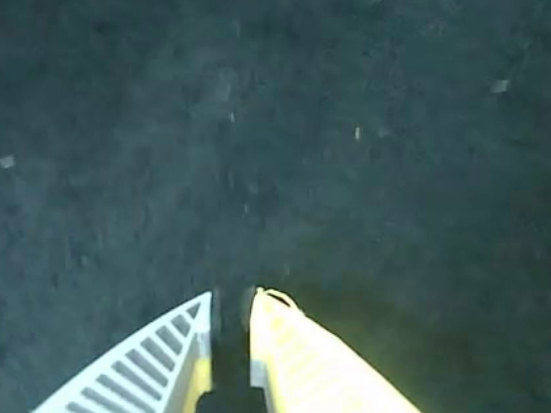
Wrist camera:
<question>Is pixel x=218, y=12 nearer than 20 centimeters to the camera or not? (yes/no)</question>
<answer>yes</answer>
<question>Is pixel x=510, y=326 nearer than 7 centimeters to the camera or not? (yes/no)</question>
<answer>no</answer>
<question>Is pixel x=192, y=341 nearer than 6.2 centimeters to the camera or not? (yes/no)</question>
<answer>no</answer>
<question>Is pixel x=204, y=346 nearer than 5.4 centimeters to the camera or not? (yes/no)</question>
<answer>no</answer>
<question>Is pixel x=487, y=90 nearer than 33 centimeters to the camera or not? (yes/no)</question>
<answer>yes</answer>
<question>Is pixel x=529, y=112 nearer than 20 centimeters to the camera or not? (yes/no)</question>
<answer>yes</answer>
